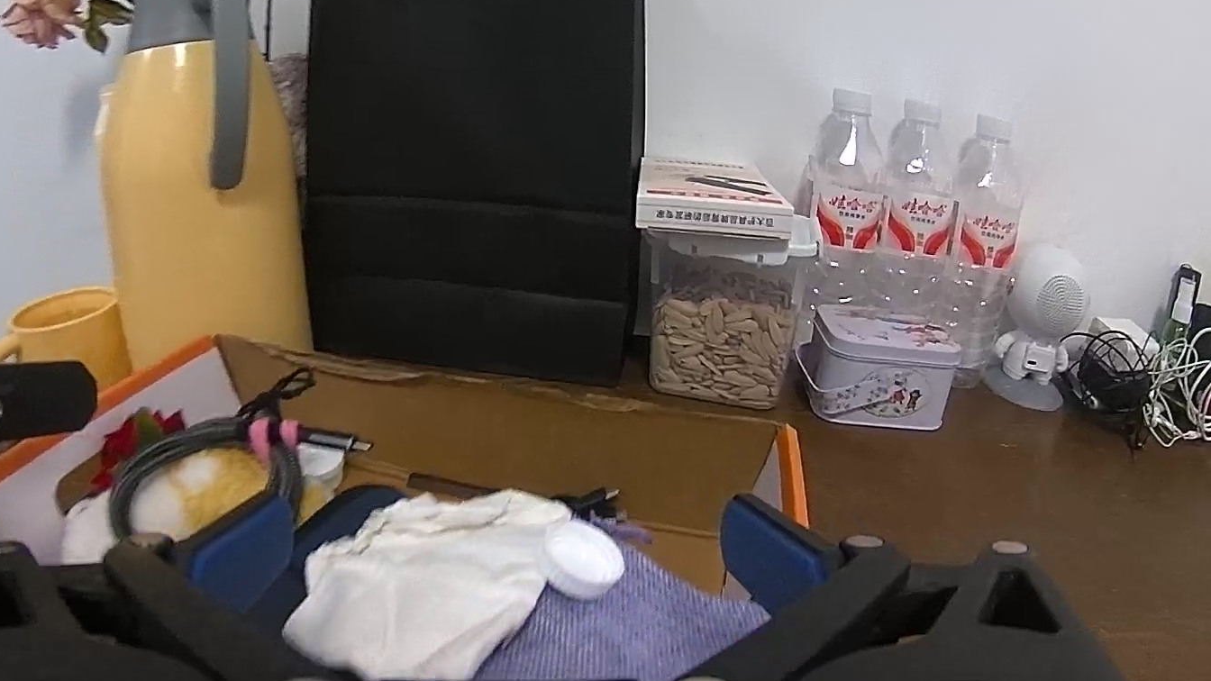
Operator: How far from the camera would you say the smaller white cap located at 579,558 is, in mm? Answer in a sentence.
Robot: The camera is separated from the smaller white cap located at 579,558 by 214mm.
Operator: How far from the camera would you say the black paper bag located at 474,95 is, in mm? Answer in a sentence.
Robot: The camera is separated from the black paper bag located at 474,95 by 449mm.
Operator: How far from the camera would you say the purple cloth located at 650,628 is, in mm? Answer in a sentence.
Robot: The camera is separated from the purple cloth located at 650,628 by 197mm.
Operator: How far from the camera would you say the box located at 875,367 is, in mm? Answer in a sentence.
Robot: The camera is separated from the box located at 875,367 by 410mm.
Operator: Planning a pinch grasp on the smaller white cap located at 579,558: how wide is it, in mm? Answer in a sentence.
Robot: The smaller white cap located at 579,558 has a width of 28mm.
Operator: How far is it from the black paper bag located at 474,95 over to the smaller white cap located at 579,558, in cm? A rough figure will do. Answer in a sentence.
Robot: Between the black paper bag located at 474,95 and the smaller white cap located at 579,558, the distance is 34cm.
